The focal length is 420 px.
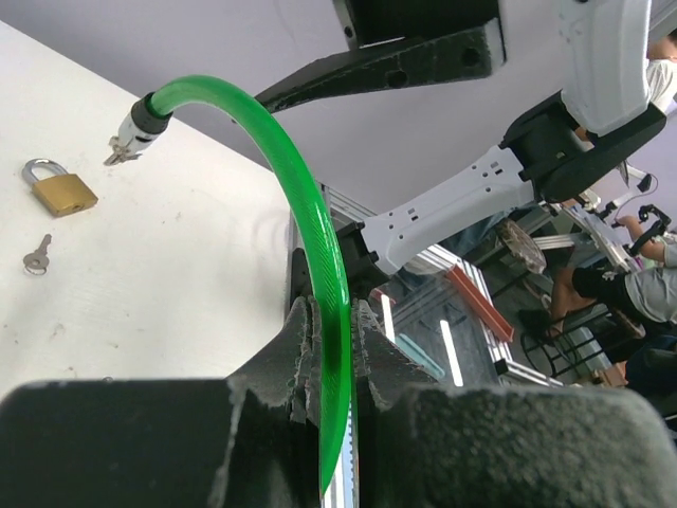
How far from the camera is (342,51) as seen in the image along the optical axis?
24.99 inches

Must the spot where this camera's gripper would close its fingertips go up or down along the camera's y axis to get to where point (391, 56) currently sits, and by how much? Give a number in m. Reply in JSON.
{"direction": "up", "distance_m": 0.108}

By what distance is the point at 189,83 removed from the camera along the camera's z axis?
0.186 metres

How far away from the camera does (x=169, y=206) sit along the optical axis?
541 mm

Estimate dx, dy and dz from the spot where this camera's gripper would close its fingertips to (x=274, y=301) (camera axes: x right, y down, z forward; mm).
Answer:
(-87, 40, 413)

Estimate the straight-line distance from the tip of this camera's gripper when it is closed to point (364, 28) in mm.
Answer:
162

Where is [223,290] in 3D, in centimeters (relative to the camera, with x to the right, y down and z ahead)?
(-14.4, 4.0, 51.8)

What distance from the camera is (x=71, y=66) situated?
57.1cm

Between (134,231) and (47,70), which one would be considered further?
(47,70)

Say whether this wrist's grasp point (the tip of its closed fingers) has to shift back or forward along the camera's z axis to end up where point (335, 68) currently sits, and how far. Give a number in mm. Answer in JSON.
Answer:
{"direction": "forward", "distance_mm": 40}

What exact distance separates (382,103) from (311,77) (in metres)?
0.547

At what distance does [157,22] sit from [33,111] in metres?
0.219

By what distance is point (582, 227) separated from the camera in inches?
107.26

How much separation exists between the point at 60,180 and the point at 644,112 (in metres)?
0.593

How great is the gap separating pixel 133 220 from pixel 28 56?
10.73 inches

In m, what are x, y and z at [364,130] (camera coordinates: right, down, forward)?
(0.046, -0.229, 0.744)

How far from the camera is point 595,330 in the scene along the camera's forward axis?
3.066 metres

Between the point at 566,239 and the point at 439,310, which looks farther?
the point at 566,239

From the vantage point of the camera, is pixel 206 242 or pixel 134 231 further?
pixel 206 242

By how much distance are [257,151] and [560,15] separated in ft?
1.780

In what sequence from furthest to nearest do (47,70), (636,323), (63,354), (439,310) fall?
(636,323) > (439,310) > (47,70) > (63,354)

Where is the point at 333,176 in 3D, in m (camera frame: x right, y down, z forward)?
(-0.010, -0.162, 0.820)

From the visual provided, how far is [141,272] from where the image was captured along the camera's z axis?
1.507 feet

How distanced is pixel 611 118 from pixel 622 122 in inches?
0.61

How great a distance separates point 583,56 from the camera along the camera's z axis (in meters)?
0.327

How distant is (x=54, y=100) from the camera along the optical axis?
0.519m

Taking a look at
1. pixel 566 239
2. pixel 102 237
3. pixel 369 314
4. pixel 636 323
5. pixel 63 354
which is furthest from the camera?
pixel 566 239
